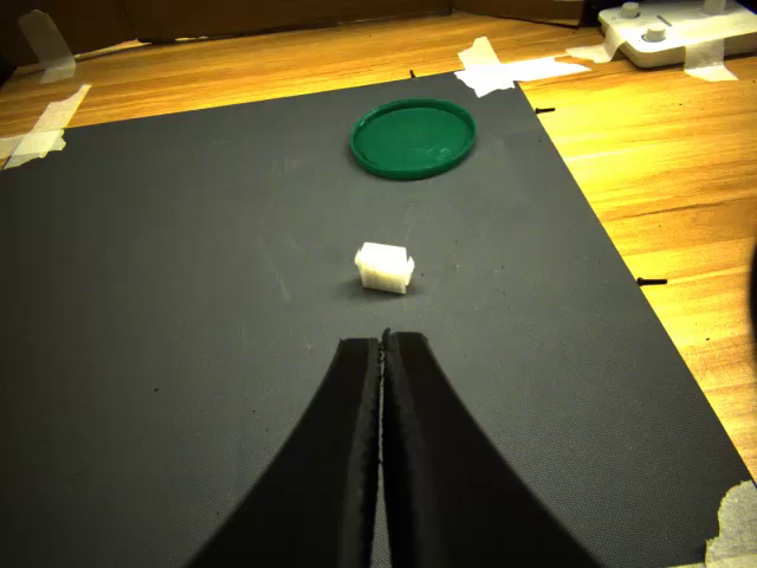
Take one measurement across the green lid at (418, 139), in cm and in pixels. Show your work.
True size ≈ 7.4 cm
Opposite edges: (350, 139), (473, 139)
Size in pixels = 473 - 350 = 123 px
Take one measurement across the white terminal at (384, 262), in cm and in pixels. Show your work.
True size ≈ 2.1 cm
Opposite edges: (380, 288), (387, 245)
Size in pixels = sqrt((387 - 380)^2 + (288 - 245)^2) = 44 px
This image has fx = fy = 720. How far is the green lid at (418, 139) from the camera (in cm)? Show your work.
Depth = focal length * true size / size in pixels = 720 * 7.4 / 123 = 43.3 cm
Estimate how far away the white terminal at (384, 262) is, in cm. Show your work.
Depth = focal length * true size / size in pixels = 720 * 2.1 / 44 = 34.4 cm
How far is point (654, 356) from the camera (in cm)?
29.5
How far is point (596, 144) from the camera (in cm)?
40.9
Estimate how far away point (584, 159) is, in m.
0.40
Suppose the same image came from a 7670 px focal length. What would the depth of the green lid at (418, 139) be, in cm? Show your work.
Depth = focal length * true size / size in pixels = 7670 * 7.4 / 123 = 461.4 cm
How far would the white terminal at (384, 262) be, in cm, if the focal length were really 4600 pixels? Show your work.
Depth = focal length * true size / size in pixels = 4600 * 2.1 / 44 = 219.5 cm
